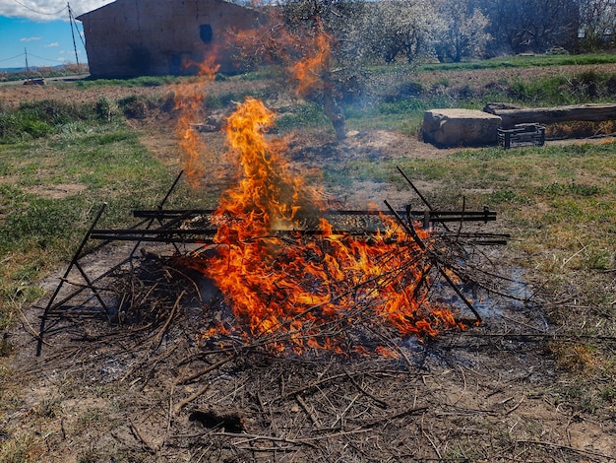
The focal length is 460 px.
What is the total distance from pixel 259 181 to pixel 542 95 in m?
21.6

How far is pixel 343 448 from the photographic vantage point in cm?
424

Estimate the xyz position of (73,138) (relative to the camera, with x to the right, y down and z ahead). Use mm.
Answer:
(-11479, -4548, 22703)

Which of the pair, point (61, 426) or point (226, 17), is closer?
point (61, 426)

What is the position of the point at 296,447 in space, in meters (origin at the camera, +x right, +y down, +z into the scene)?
(-0.10, 1.99, 4.27)

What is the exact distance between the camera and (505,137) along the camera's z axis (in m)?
17.2

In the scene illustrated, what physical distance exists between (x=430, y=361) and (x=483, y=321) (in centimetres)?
122

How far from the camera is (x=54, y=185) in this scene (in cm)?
1452

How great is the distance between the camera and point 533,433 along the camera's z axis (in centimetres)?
432

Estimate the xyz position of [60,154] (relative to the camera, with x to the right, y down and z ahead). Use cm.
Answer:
(-1036, -323, 1944)

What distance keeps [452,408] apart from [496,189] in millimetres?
8612

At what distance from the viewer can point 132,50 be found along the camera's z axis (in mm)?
40625

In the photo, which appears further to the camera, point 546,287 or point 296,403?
point 546,287

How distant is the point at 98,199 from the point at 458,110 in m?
14.2

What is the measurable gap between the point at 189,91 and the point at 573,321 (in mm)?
30865

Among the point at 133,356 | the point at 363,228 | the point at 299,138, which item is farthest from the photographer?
the point at 299,138

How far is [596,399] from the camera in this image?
15.5 feet

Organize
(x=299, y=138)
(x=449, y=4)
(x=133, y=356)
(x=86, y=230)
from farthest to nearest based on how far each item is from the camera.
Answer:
(x=449, y=4), (x=299, y=138), (x=86, y=230), (x=133, y=356)

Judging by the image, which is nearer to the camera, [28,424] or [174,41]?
[28,424]

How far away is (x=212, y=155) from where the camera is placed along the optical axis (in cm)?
1798

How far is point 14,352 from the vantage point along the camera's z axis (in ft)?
19.9

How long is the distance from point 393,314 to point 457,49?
158ft

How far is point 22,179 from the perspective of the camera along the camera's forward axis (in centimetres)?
1527
